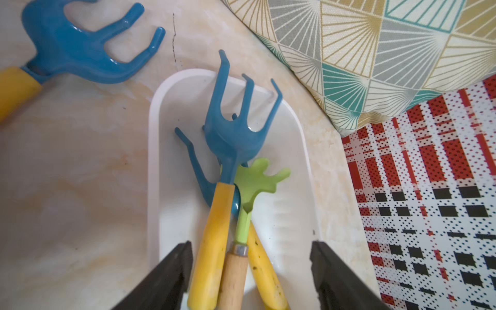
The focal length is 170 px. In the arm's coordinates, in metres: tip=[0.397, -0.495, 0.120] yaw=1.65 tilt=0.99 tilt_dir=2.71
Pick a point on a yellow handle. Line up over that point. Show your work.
Yellow handle: at (209, 264)
Where the gripper would land: (200, 240)
Gap right in the image ≈ 0.009 m
Gap up in the image ≈ -0.018 m
Image right, in the arm's axes = (cos(yaw), sin(yaw)) = (cos(1.65), sin(1.65)) = (-0.079, 0.997)
Image up, in the arm's axes = (-sin(yaw), cos(yaw)) = (-0.997, -0.079)
Move = gap right × image right + gap up × image up = 0.009 × (-0.079, 0.997) + (-0.018) × (-0.997, -0.079) = (0.017, 0.010) m
Target = tip + move = (0.397, -0.495) + (0.017, 0.010) = (0.414, -0.485) m
Length of the move = √(0.017² + 0.010²) = 0.01972 m
Lined up to begin with (within 0.02 m)? 0.01972 < 0.02, so yes
